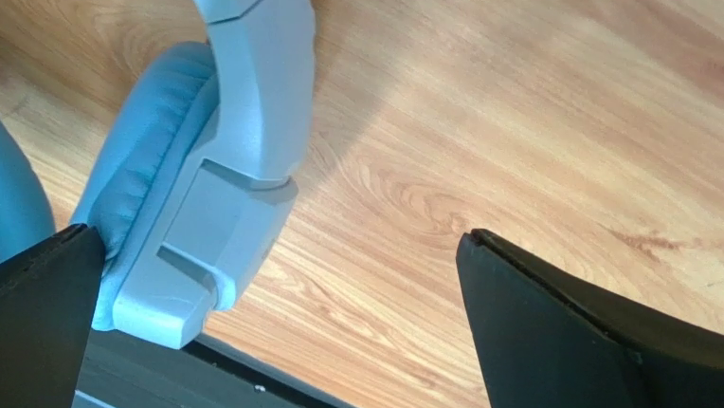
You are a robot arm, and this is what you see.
- distance from camera to the spot at (9, 163): 20.1 centimetres.
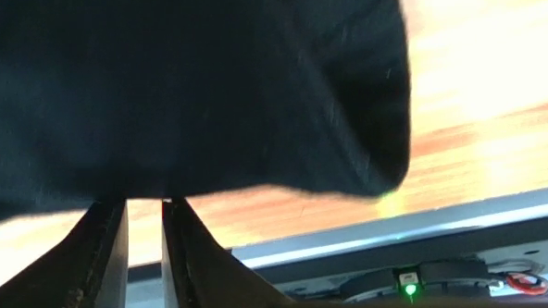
- distance from camera to the spot at (429, 30): 13.4 centimetres.
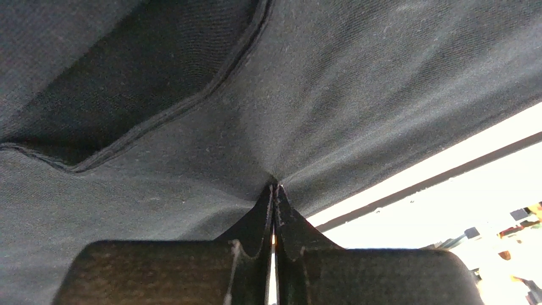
- distance from camera to the spot at (28, 86): 7.7 centimetres.
